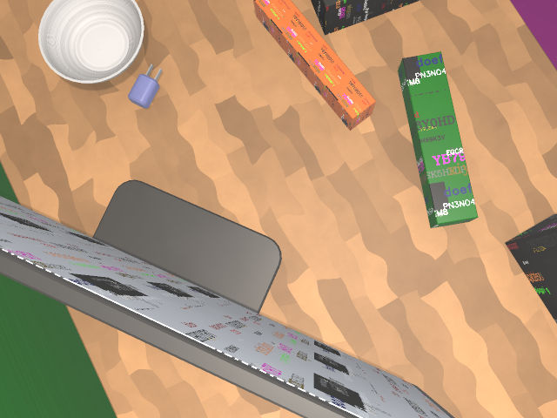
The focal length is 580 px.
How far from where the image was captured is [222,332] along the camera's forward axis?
0.987 feet

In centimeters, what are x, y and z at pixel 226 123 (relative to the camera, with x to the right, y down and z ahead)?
(-6.4, -10.6, 71.2)

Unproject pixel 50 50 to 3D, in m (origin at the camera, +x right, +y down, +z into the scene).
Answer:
(-0.281, -0.195, 0.710)

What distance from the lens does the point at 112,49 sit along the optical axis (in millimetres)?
732

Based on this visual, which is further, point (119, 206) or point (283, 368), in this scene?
point (119, 206)

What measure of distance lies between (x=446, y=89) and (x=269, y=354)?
1.535 ft

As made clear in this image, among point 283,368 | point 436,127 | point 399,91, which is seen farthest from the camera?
point 399,91

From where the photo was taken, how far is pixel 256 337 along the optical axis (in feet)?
1.142

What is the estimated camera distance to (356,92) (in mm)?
658

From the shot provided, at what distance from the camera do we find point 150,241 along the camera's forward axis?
2.245 feet

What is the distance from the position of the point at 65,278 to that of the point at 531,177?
1.920ft

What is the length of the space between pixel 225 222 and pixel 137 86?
19.8cm

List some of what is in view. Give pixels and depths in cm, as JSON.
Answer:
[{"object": "monitor", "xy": [188, 317], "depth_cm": 29.9}, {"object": "plug", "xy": [144, 89], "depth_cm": 69.9}, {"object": "bowl", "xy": [90, 38], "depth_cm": 73.6}, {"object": "box", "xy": [316, 60], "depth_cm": 66.7}]

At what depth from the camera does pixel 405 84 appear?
2.228ft

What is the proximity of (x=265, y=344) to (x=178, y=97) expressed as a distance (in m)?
0.459

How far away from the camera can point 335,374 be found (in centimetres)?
34.2

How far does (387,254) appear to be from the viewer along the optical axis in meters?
0.675

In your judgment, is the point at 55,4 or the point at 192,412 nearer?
the point at 192,412
